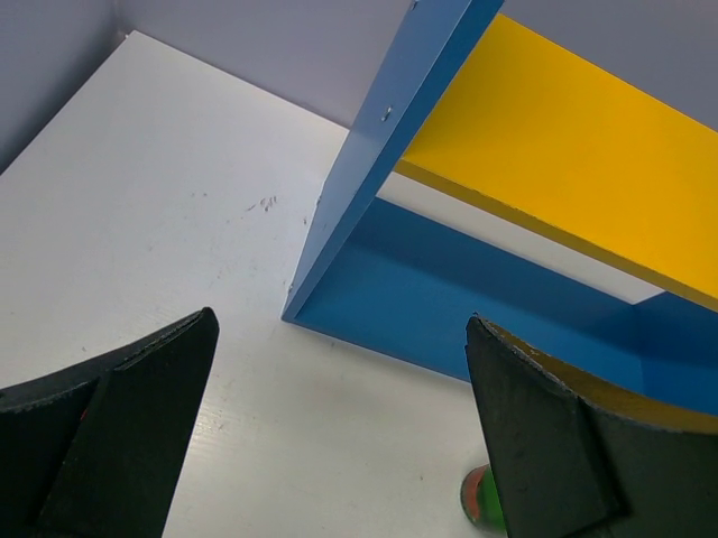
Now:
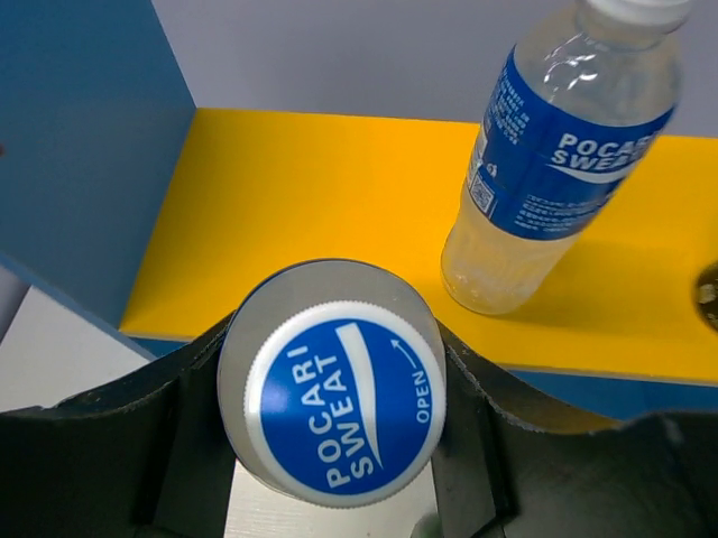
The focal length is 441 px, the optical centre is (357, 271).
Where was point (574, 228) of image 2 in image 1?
out of view
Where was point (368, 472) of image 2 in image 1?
moved
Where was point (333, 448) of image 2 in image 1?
out of view
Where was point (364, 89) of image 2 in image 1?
hidden
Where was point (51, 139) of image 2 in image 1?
out of view
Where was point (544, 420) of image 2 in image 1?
on the gripper
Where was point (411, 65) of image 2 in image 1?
[583, 39]
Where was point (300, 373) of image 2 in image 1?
out of view
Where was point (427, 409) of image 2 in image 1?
moved
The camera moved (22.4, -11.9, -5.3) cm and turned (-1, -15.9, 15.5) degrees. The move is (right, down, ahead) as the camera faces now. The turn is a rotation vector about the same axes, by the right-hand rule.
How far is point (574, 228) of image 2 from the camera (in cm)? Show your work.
Match in image 1: out of view, so can't triangulate
Estimated depth ≈ 19.3 cm
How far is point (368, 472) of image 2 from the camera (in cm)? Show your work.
Match in image 1: it moved, so can't triangulate
Estimated depth ≈ 8.8 cm
